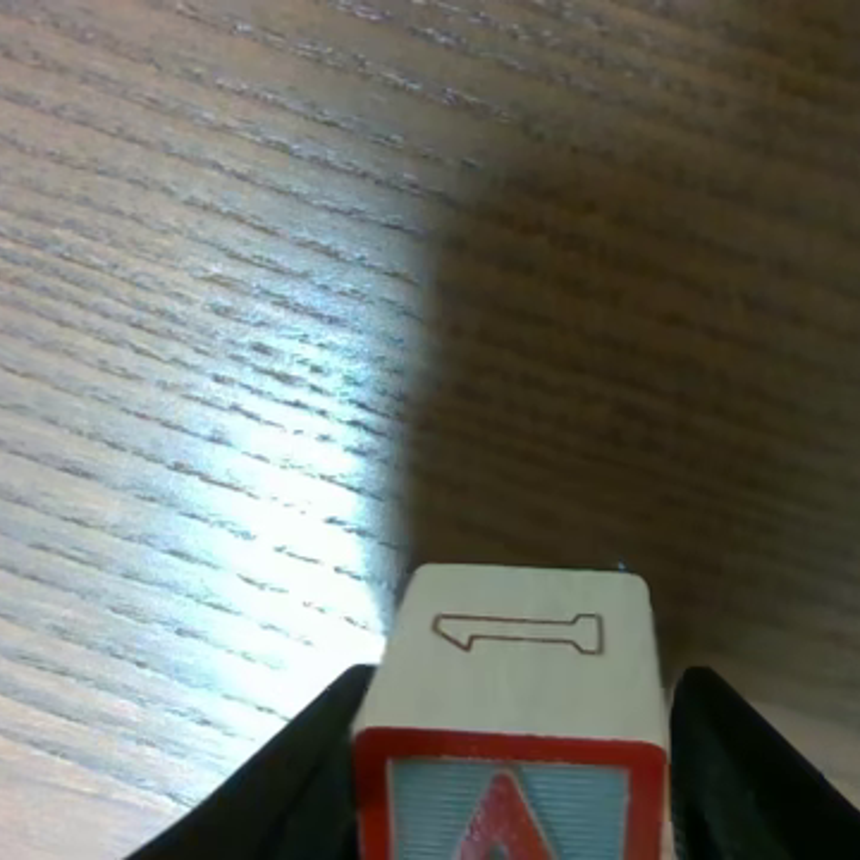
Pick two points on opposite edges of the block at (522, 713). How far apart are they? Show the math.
True size ≈ 2.9 cm
Edges: (359, 713), (662, 713)
Size in pixels = 662 - 359 = 303 px
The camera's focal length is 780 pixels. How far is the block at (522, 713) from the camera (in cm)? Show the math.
Distance = focal length * true size / size in pixels = 780 * 2.9 / 303 = 7.5 cm
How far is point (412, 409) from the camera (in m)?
0.091
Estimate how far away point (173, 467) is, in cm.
9.6
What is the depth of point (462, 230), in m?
0.084
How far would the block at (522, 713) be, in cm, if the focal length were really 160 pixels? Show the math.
Distance = focal length * true size / size in pixels = 160 * 2.9 / 303 = 1.5 cm
